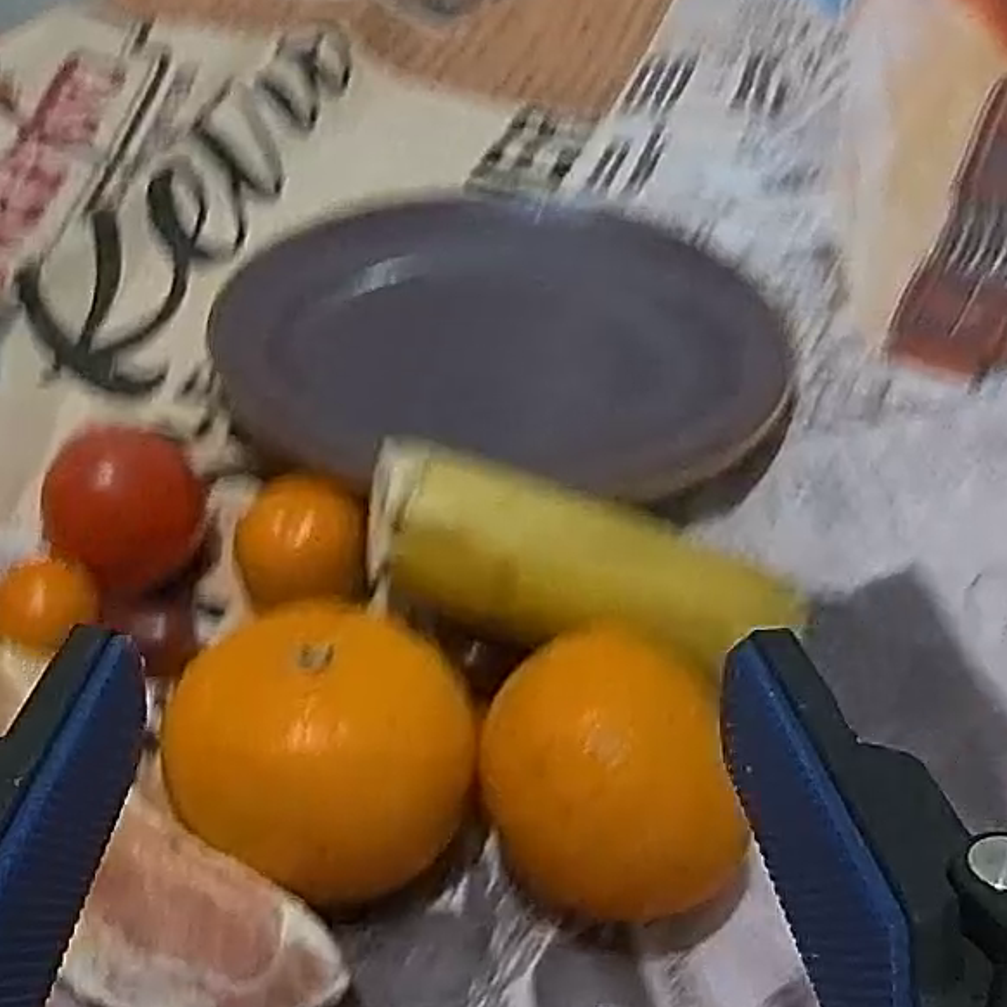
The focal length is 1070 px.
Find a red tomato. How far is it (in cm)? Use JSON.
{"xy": [125, 500], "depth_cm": 27.8}
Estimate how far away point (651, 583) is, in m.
0.24
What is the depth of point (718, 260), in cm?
38.9
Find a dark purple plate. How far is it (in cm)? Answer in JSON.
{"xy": [566, 345], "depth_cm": 36.9}
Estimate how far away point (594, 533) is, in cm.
24.8
